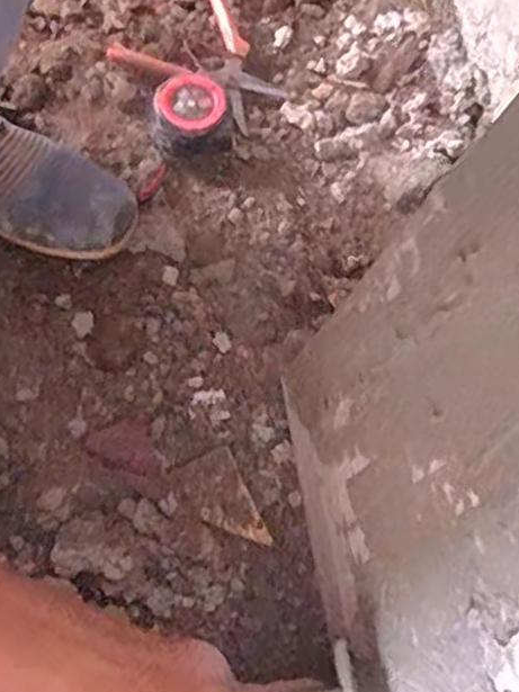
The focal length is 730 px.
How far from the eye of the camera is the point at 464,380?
1.195 feet

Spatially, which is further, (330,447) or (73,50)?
(73,50)

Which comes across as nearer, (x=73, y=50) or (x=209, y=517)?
(x=209, y=517)

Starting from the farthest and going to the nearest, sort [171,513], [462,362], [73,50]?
1. [73,50]
2. [171,513]
3. [462,362]

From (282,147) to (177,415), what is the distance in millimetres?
278

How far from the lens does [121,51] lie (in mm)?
660

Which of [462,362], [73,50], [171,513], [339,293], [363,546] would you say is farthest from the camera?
[73,50]

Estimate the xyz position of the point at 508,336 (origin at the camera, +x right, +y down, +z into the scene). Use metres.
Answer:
(0.109, -0.005, 0.332)

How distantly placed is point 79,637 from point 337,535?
185 mm

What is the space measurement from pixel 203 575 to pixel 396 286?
0.227m

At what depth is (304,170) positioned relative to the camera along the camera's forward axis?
661 mm

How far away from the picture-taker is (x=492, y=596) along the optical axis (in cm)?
34.1

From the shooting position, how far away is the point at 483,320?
34.8 cm

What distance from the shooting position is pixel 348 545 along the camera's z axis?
0.467 m

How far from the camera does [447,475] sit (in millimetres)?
377

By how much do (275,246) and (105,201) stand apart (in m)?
0.150

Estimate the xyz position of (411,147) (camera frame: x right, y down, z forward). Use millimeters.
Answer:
(133, -175, 641)

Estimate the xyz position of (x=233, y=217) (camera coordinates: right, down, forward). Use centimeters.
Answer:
(-2.3, -11.2, 63.1)

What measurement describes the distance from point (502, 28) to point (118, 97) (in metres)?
0.338

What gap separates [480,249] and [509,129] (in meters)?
0.056

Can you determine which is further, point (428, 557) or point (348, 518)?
point (348, 518)

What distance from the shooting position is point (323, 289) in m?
0.614

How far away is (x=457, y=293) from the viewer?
366 mm
